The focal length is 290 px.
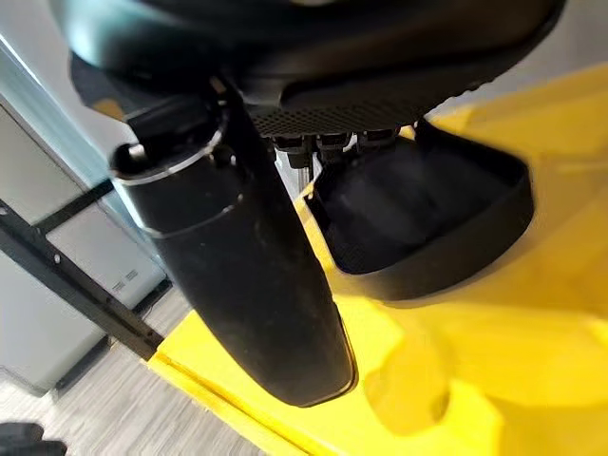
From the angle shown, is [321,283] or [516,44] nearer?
[516,44]

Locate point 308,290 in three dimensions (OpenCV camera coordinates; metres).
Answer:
(0.001, 0.013, 0.067)

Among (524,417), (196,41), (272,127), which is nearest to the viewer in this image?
(196,41)

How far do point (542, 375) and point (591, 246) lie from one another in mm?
76

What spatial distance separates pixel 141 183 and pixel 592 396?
0.197m

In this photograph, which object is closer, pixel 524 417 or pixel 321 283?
pixel 321 283

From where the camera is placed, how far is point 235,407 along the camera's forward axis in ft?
0.668

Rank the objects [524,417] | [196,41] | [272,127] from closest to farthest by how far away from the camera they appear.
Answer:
[196,41], [272,127], [524,417]

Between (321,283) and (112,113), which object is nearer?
(112,113)

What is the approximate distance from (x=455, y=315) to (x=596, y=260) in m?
0.077

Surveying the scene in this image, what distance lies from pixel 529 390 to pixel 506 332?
3.2cm

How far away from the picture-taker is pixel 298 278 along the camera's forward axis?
0.065 m

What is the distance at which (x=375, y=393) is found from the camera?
170 millimetres

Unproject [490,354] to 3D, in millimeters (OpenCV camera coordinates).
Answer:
(106, 66, 159)

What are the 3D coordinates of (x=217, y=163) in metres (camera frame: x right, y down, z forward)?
(-0.015, -0.013, 0.048)

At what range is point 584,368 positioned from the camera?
135 millimetres

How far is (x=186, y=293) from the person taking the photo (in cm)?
6.1

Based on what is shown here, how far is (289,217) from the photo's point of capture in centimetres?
6.2

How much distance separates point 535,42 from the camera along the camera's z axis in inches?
1.73

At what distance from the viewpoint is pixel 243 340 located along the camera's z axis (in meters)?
0.067

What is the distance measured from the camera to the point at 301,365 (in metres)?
0.075

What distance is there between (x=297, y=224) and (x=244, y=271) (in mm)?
17

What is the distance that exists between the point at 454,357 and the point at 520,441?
47mm
